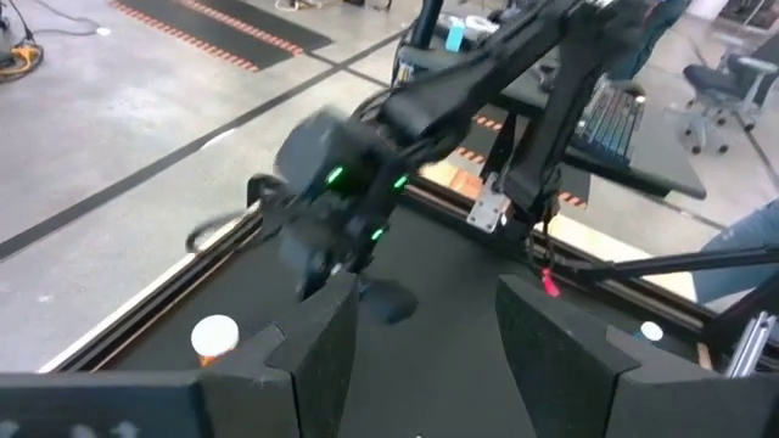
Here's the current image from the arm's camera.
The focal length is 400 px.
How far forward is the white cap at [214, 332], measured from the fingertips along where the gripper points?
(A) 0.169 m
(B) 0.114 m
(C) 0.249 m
C

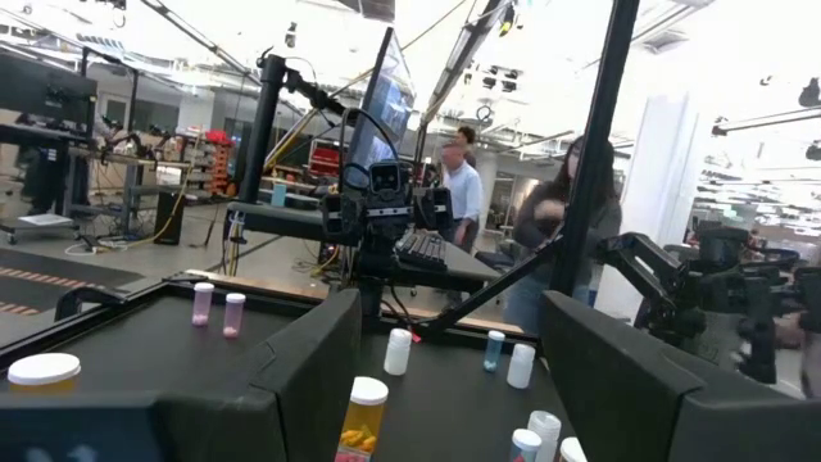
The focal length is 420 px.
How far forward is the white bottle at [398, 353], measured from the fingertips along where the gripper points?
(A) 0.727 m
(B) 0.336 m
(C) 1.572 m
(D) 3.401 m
B

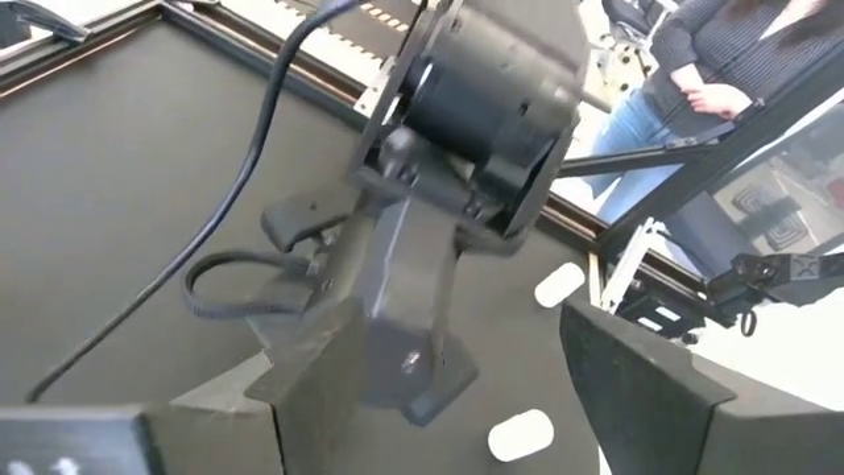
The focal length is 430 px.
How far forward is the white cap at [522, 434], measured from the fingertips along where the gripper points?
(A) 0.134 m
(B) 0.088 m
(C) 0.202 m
C

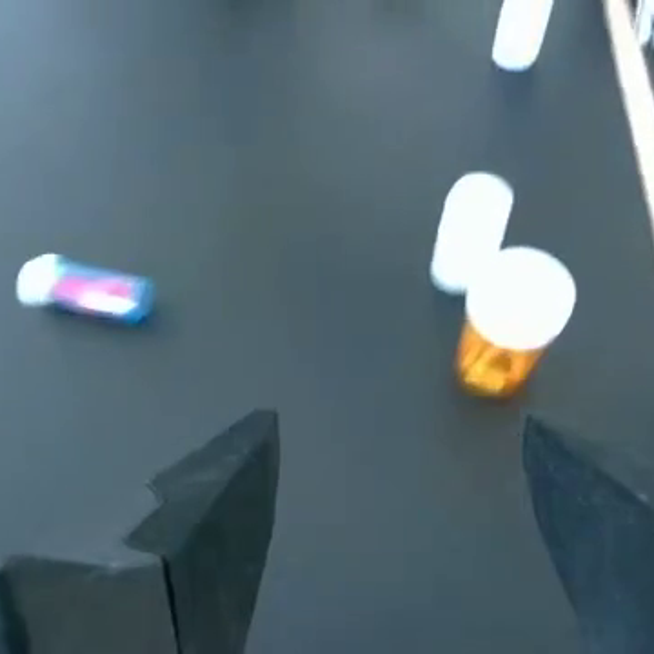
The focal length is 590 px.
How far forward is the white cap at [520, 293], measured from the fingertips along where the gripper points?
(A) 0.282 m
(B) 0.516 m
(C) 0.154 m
C

